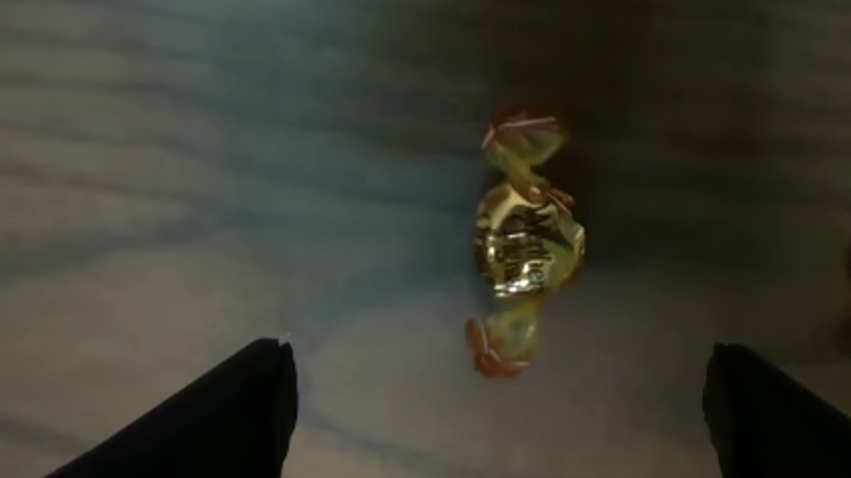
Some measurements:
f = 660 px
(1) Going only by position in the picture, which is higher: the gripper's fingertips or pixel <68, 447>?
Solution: the gripper's fingertips
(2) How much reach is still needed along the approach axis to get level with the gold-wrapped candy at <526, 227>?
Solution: 2.9 cm
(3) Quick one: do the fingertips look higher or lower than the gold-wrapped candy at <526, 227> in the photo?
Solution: lower
